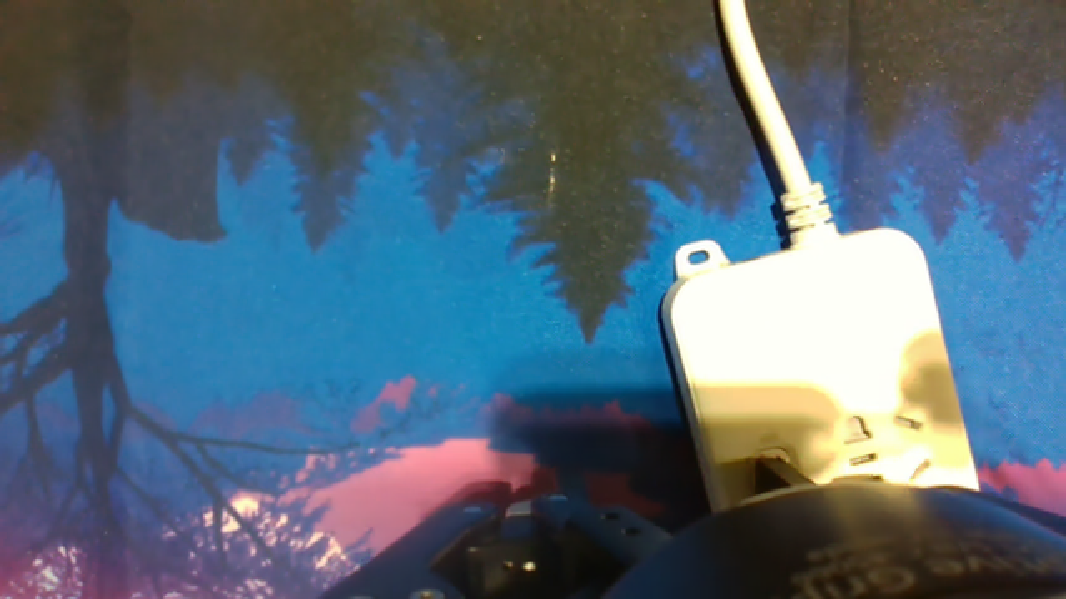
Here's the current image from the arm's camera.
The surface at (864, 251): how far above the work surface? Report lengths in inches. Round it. Approximately 1 inch.
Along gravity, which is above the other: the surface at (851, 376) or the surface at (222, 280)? The surface at (851, 376).
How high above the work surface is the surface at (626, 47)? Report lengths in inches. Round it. Approximately 0 inches.
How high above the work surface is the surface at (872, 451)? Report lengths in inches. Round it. Approximately 1 inch.
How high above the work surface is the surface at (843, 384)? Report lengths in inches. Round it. Approximately 1 inch.
